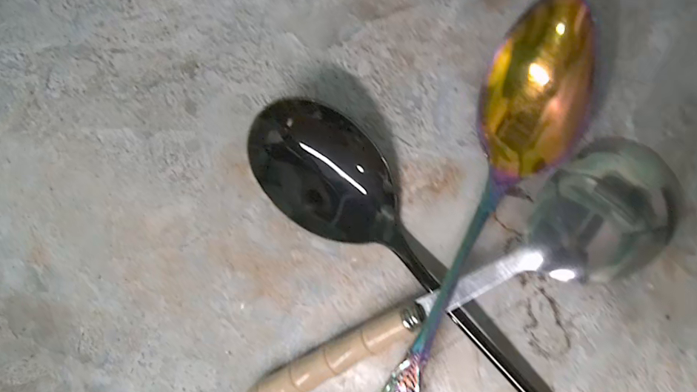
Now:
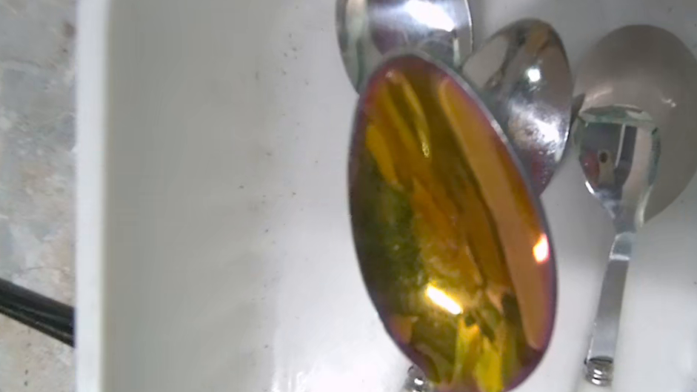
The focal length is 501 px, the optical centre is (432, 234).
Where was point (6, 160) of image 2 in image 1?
out of view
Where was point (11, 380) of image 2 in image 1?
out of view
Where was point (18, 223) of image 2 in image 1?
out of view
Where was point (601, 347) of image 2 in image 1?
out of view
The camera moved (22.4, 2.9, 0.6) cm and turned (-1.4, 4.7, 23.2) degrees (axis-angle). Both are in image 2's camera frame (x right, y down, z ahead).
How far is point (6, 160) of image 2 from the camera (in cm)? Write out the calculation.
Match in image 1: out of view, so can't triangulate
Depth ≈ 16.1 cm
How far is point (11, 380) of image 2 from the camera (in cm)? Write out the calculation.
Match in image 1: out of view, so can't triangulate
Depth ≈ 17.6 cm
